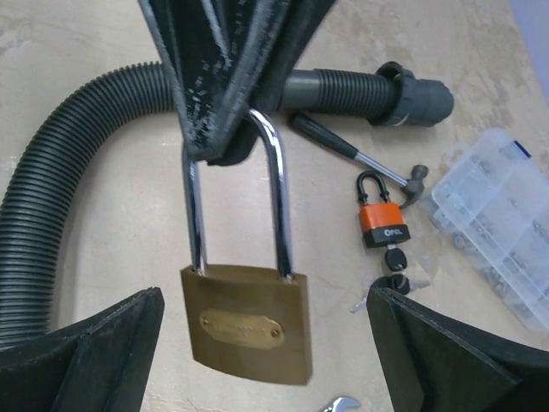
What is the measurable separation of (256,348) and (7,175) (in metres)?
0.29

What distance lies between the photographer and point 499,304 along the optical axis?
41.6cm

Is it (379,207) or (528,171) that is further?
(528,171)

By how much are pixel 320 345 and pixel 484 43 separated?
1.603 ft

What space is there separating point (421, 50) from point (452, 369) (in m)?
0.51

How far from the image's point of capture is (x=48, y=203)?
0.29 meters

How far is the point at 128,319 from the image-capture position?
4.26 inches

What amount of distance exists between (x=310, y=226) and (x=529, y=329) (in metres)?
0.28

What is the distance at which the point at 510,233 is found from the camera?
40.4 cm

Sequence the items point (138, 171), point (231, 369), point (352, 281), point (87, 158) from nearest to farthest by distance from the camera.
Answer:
point (231, 369), point (87, 158), point (138, 171), point (352, 281)

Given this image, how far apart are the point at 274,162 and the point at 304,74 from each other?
27.3 cm

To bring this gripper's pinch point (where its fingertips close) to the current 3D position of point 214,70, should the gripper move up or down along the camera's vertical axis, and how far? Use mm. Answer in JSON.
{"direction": "up", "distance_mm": 84}

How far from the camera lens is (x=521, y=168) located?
0.43 m

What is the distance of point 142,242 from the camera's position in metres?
0.33

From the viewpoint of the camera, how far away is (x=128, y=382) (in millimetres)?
108

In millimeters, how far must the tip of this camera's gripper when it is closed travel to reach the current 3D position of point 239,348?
23

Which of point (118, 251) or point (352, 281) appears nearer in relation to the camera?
point (118, 251)

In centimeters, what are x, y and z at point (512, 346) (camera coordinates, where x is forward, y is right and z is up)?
(8.1, 5.2, -3.1)

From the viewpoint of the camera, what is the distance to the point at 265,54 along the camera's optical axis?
0.415 ft

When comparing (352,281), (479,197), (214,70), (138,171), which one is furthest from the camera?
(479,197)

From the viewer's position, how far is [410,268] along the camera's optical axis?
1.306ft

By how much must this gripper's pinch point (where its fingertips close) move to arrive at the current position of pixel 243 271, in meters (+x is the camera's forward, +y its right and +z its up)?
(0.008, -0.009, 0.011)

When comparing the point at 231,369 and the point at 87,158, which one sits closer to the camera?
the point at 231,369

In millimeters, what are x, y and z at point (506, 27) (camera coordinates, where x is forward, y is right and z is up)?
(564, 351, 271)

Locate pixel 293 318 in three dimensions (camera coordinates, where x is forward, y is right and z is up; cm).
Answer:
(14.1, 0.7, -4.3)

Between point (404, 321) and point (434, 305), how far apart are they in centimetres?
32.2

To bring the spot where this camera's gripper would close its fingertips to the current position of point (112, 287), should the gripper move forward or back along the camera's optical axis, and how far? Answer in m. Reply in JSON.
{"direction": "forward", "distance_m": 0.169}
